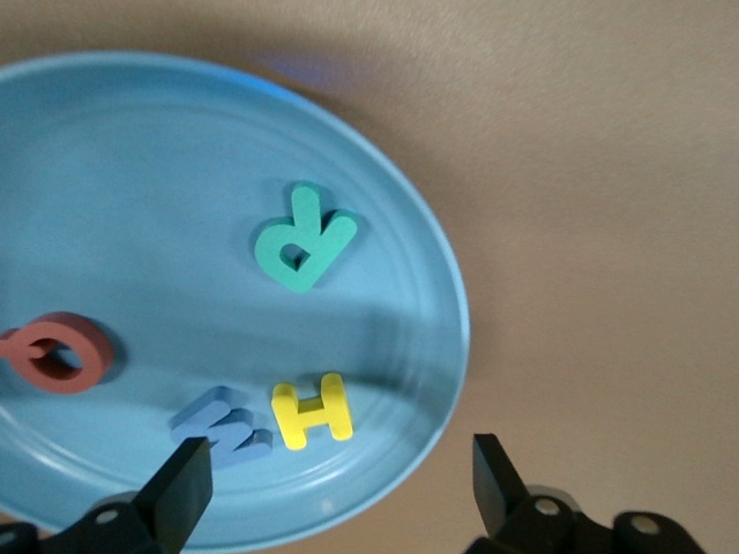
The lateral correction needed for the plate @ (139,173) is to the left.
